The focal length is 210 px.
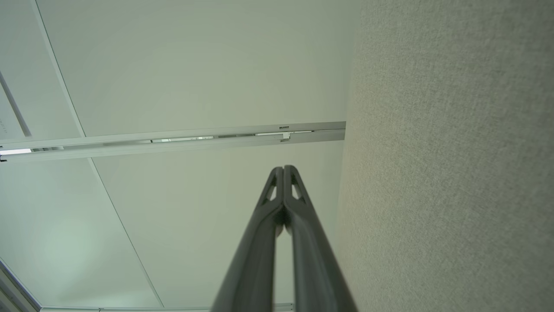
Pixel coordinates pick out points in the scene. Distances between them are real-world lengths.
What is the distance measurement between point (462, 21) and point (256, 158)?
0.587m

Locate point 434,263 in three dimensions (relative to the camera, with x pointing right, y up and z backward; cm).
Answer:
(12.8, -8.9, -17.1)

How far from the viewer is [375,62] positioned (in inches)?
9.76

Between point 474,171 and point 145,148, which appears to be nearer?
point 474,171

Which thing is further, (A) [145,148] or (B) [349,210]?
(A) [145,148]

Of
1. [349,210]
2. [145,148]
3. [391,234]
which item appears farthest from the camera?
[145,148]

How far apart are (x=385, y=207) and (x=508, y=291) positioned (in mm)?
126

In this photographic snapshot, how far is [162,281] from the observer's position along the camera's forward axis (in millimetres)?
956

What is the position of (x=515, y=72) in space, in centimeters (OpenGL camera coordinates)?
(12.4, 4.3, -10.6)

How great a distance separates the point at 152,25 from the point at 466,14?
2.031 ft

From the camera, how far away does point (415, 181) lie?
188 mm

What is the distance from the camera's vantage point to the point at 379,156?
0.247m

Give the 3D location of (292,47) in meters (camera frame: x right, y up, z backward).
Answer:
(0.038, 0.275, -0.550)

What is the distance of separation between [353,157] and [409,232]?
148 millimetres

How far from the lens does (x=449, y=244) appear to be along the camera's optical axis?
156 millimetres

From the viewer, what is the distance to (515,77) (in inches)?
4.18

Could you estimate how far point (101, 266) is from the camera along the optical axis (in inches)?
36.26

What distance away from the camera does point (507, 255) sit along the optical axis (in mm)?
115

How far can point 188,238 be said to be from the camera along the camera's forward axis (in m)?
0.828

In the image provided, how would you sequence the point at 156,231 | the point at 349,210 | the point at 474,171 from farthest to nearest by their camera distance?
1. the point at 156,231
2. the point at 349,210
3. the point at 474,171

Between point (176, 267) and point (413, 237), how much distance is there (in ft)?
3.260

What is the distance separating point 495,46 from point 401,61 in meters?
0.088
